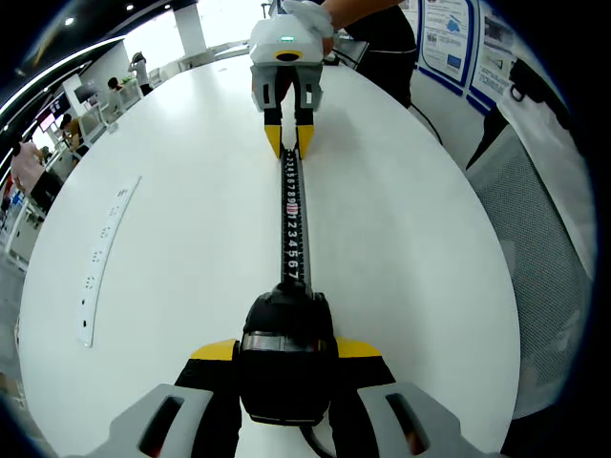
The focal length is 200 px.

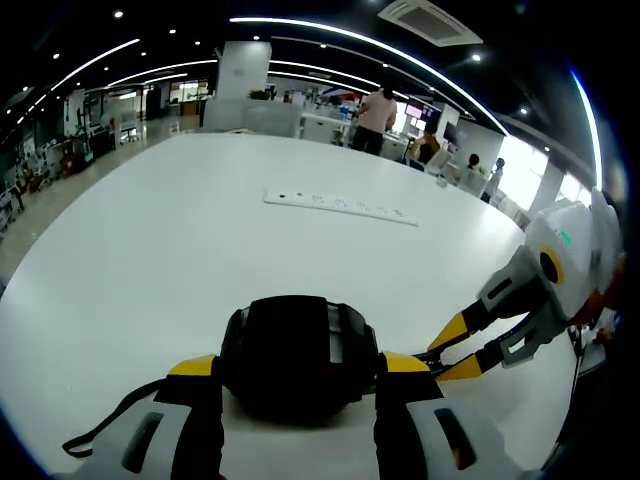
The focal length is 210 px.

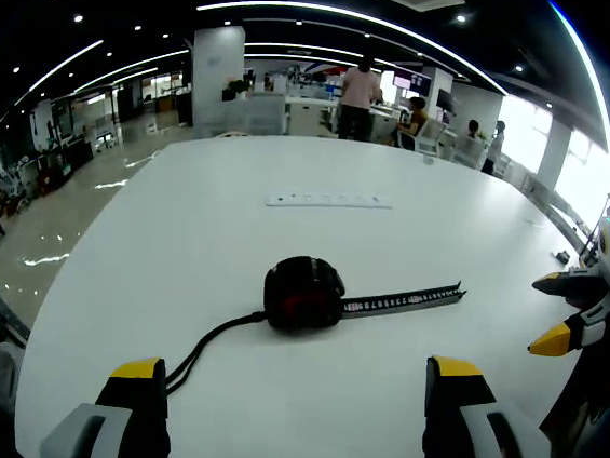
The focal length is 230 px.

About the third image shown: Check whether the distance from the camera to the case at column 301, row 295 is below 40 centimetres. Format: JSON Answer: {"answer": true}
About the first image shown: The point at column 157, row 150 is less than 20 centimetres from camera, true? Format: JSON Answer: {"answer": false}
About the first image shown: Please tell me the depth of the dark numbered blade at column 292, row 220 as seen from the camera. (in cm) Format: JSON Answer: {"answer_cm": 19.2}
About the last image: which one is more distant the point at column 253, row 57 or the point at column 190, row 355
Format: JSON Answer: {"answer": "point at column 253, row 57"}
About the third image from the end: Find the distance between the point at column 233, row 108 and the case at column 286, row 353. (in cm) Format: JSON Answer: {"answer_cm": 49.4}
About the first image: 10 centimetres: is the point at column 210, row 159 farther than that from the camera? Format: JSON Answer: {"answer": true}
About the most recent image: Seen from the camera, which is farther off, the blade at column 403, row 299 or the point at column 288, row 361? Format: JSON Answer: {"answer": "blade at column 403, row 299"}
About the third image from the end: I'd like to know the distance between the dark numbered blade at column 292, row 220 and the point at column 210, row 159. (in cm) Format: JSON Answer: {"answer_cm": 19.2}
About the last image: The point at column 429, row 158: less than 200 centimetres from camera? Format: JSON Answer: {"answer": true}
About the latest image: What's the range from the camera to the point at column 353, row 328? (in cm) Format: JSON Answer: {"answer_cm": 25.8}
